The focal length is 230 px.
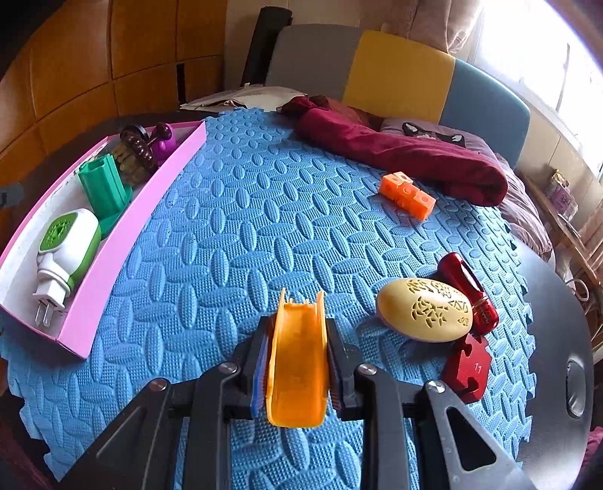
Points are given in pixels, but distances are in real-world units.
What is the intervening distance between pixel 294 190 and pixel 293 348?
0.16 m

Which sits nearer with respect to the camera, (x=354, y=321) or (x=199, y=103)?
(x=354, y=321)

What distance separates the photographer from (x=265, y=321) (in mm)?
115

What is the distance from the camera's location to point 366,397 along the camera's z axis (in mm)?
68

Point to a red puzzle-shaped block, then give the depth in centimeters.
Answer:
(467, 373), 10.4 centimeters

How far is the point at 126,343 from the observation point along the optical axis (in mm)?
108

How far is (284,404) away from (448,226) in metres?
0.25

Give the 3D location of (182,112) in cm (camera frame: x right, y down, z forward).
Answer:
(-29.1, -38.6, 44.9)

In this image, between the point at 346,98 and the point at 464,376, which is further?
the point at 346,98

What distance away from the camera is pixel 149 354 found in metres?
0.11

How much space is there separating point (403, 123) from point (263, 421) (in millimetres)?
836

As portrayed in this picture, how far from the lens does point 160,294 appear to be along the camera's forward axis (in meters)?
0.13

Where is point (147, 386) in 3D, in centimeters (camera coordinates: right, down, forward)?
(-5.3, 4.4, 6.2)

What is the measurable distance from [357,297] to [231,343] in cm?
8.6

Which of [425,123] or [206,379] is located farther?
[425,123]

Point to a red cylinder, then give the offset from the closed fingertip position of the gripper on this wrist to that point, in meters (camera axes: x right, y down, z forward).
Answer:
(467, 290), offset (0.129, -0.015, 0.011)

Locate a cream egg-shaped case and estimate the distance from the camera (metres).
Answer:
(424, 315), 0.116 metres

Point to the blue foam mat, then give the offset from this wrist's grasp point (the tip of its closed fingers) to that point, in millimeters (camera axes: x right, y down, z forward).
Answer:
(264, 226), offset (-27, -65, 52)

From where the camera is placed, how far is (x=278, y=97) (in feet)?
1.89

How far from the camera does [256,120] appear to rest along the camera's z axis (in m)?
0.35

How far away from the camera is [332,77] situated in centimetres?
69.3
